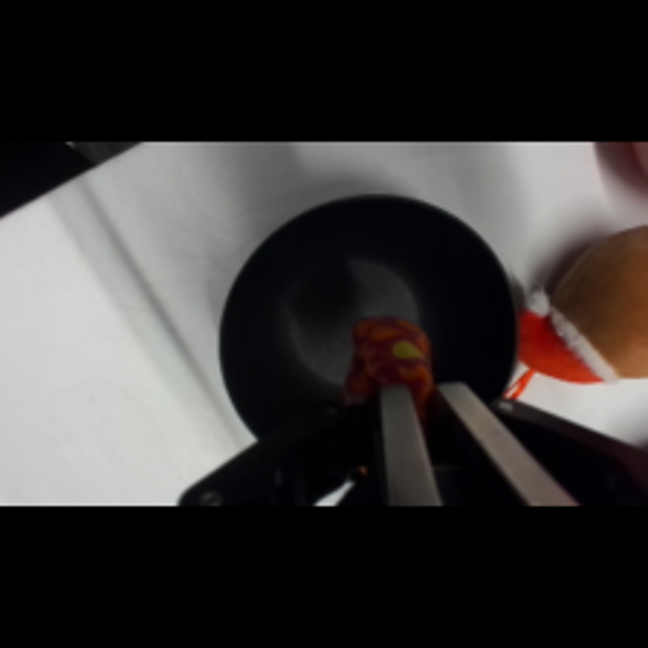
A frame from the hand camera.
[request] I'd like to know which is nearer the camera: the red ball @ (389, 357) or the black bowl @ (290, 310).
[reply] red ball
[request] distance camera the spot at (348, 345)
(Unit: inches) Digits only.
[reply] 10.2
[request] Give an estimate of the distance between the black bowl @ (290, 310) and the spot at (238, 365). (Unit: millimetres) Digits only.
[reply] 60
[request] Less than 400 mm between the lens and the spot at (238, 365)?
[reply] Yep.
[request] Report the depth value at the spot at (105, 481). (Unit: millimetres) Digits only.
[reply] 276
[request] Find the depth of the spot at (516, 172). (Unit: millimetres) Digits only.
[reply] 241
